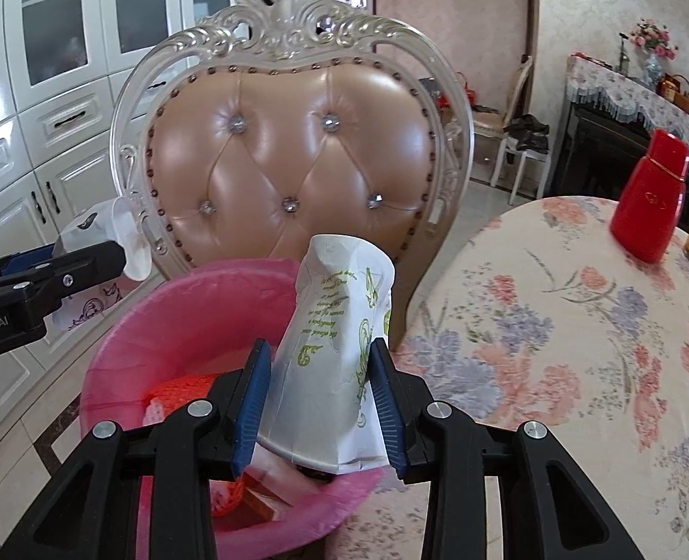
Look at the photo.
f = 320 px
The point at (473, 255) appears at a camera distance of 15.5 inches.
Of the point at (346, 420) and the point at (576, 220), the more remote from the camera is the point at (576, 220).
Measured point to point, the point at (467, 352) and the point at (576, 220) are 16.3 inches apart.
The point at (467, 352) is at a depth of 11.2 inches.
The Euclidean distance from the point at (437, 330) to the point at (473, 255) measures 5.7 inches.
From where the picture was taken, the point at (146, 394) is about 10.6 inches away.
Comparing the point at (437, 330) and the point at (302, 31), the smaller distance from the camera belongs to the point at (437, 330).
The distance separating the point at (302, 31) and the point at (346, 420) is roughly 18.7 inches.
